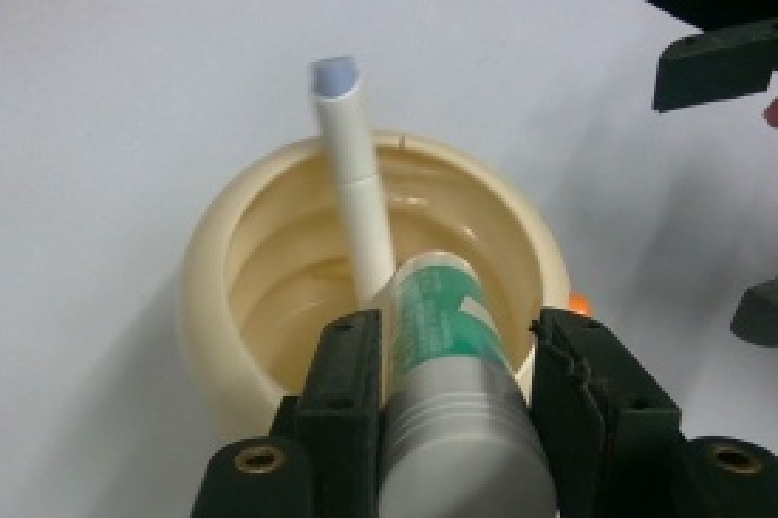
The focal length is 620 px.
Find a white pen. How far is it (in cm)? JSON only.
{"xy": [346, 128], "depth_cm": 14.8}
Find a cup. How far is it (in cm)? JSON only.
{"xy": [267, 273], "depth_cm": 19.3}
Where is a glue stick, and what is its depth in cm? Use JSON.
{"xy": [465, 479], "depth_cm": 8.3}
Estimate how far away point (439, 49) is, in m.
0.318
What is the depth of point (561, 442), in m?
0.085
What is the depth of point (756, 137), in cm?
33.1
